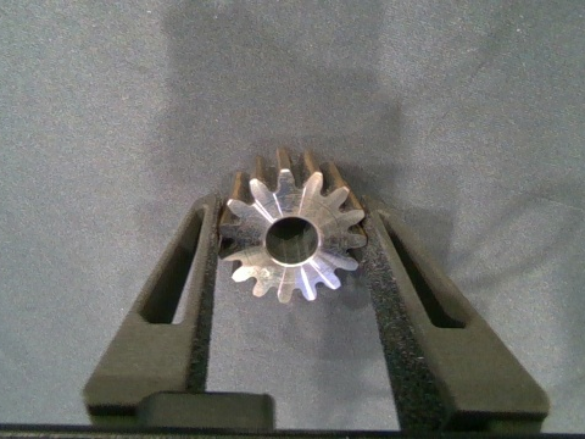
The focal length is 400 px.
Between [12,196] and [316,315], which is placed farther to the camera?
[316,315]

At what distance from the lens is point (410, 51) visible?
12.0 cm

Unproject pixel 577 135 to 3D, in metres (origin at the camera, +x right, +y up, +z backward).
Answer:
(0.091, 0.027, -0.135)

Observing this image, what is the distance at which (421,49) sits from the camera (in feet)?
0.395

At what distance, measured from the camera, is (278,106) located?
0.404 ft

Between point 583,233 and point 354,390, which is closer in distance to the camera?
point 583,233

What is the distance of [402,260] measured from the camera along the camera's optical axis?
0.105 m

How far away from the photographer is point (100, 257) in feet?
0.459

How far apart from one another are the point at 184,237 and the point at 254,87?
5.1cm

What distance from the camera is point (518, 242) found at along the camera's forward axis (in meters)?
0.150

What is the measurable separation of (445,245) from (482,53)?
0.064m

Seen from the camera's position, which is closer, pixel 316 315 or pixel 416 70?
pixel 416 70

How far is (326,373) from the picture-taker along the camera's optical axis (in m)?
0.169

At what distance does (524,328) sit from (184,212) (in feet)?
0.465

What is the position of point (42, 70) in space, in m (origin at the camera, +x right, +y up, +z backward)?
(-0.076, 0.046, -0.113)

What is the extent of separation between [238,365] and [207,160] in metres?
0.089

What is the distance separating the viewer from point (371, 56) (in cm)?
12.0
